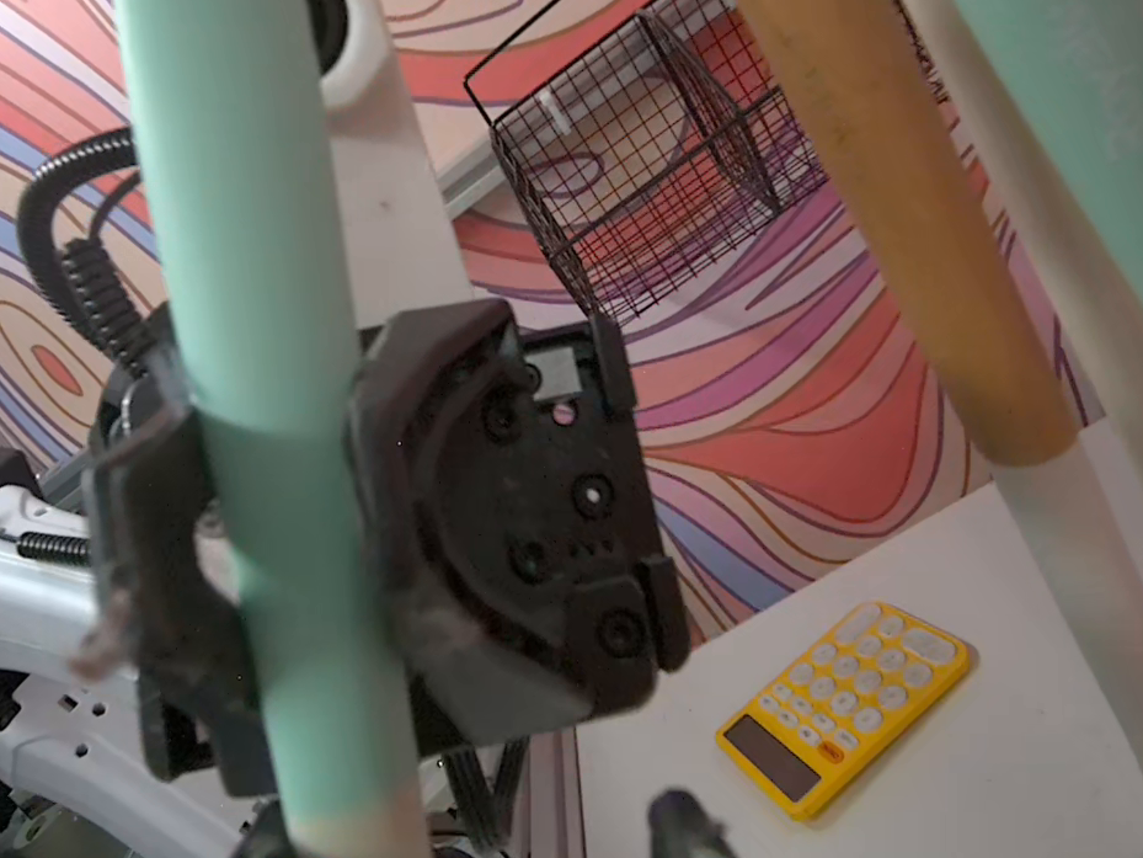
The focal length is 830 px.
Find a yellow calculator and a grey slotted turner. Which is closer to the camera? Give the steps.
Yellow calculator: at (842, 707), depth: about 49.1 cm
Grey slotted turner: at (1061, 51), depth: about 12.0 cm
Compare the depths: 12.0 < 49.1
Closer to the camera: grey slotted turner
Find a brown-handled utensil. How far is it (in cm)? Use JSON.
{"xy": [866, 140], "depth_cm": 13.7}
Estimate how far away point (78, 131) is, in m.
0.598
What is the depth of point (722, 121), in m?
0.555
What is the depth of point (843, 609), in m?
0.570
